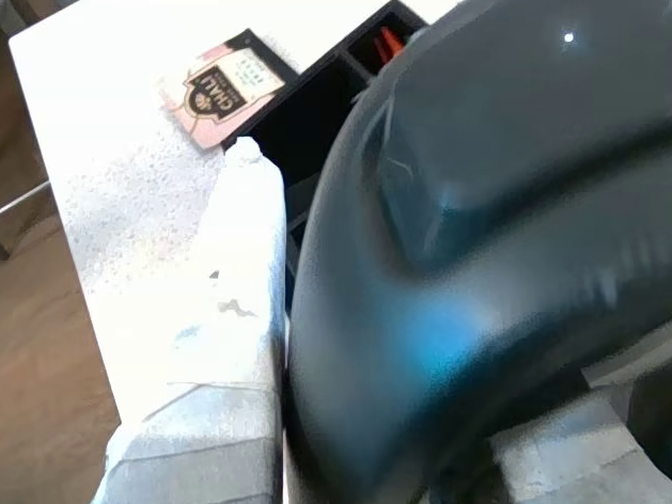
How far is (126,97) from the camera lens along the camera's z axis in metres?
0.492

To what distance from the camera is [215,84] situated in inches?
18.31

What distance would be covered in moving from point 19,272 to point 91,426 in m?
0.483

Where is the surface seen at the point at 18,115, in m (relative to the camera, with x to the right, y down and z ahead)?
(-0.912, -0.390, 1.890)

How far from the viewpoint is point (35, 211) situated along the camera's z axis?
168.1cm

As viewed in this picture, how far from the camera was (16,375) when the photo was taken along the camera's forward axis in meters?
1.424

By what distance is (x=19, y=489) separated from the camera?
1.270 meters

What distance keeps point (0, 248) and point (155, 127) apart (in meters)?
1.308

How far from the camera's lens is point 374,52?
0.353m

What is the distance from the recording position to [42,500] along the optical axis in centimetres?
124.5

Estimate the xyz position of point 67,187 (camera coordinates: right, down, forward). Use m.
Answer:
(-0.187, -0.045, 0.462)

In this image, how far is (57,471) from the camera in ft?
4.166

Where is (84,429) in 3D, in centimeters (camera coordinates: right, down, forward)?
(-49.3, 34.9, 131.1)

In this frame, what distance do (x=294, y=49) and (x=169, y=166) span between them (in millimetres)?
119

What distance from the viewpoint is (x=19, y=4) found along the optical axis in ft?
4.629

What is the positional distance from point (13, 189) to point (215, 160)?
149.4 centimetres
